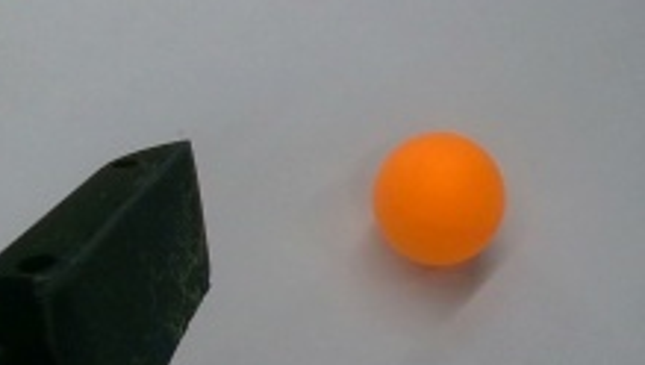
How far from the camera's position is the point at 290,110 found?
0.778 feet

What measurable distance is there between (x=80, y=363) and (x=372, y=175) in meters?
0.157

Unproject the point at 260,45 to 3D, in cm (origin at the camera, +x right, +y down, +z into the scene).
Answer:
(-2.2, -5.3, 25.8)

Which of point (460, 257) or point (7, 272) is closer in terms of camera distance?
point (7, 272)

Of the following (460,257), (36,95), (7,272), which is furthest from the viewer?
(36,95)

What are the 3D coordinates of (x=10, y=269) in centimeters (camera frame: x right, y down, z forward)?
(-3.2, 0.9, 7.0)

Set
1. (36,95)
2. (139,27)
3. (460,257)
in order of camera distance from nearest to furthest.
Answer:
(460,257) → (36,95) → (139,27)

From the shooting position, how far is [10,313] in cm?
7.0

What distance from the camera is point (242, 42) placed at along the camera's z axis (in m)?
0.259

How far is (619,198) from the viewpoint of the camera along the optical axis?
21.6cm

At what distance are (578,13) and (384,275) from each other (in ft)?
0.541

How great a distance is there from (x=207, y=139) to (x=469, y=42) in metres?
0.115

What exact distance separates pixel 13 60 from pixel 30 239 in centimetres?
19.6

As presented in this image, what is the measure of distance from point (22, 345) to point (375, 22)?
0.222 m

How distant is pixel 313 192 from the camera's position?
0.706ft

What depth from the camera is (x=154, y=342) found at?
0.285 ft

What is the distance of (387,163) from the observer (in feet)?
0.607

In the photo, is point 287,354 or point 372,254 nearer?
point 287,354

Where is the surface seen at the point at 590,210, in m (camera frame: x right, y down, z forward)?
(0.094, 0.010, 0.213)

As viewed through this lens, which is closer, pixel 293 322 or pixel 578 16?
pixel 293 322

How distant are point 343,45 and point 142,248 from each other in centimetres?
18.8

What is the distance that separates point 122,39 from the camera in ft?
0.847

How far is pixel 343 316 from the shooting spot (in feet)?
0.616
